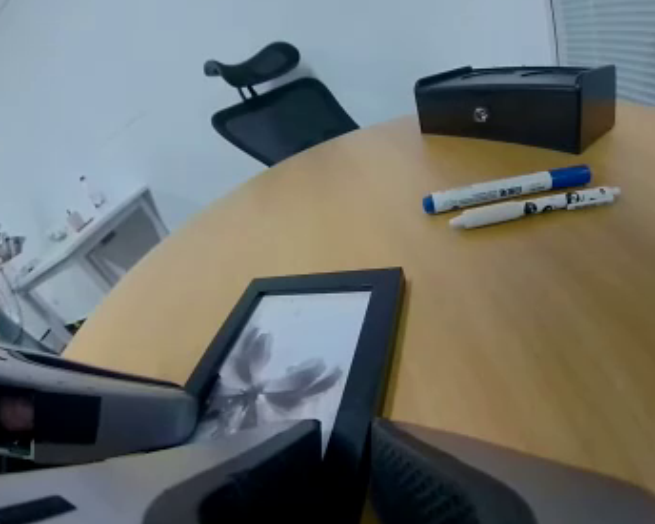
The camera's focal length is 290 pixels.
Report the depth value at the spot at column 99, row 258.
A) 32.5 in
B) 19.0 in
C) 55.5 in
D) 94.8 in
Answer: C
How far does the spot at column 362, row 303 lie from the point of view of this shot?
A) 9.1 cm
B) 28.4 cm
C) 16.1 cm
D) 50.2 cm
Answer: C
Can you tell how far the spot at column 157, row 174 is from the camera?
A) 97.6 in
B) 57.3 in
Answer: B
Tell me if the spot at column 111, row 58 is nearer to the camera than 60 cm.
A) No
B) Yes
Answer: A
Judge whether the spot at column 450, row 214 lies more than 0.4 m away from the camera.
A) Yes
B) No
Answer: B
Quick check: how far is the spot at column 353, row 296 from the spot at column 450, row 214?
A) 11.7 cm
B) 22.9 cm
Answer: A
